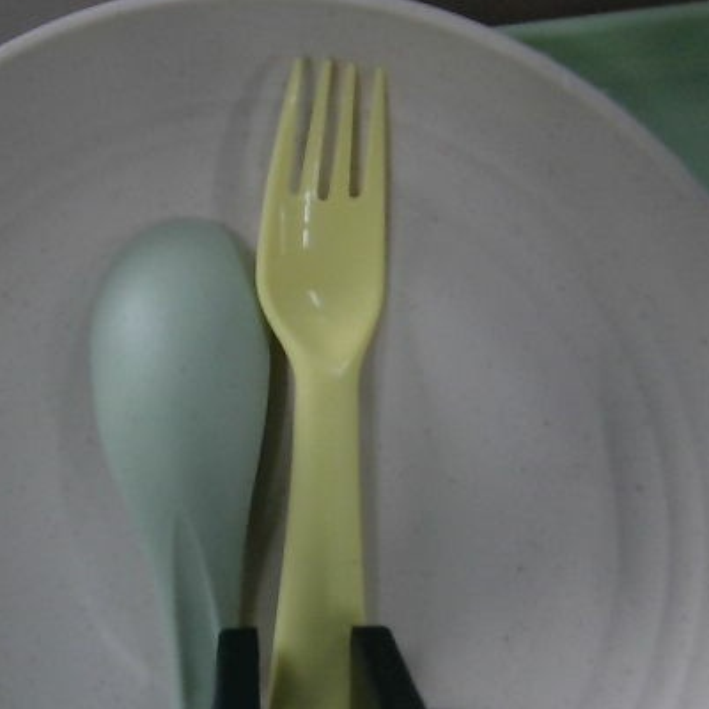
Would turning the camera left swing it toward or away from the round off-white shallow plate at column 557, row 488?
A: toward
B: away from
B
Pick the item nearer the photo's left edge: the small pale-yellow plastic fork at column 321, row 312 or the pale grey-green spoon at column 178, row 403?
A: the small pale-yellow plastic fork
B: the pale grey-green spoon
B
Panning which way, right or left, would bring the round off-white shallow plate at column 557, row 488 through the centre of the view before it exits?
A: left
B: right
B
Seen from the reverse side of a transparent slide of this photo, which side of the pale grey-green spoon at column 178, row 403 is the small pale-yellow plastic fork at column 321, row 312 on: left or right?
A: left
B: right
A
